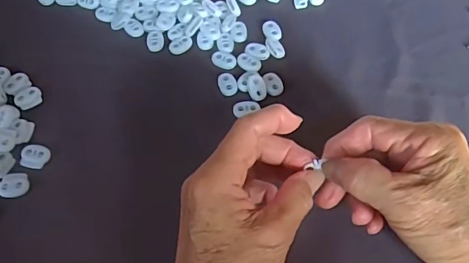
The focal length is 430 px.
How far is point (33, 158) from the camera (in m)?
0.34
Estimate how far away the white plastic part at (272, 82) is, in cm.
37.2
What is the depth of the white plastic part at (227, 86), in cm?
37.2
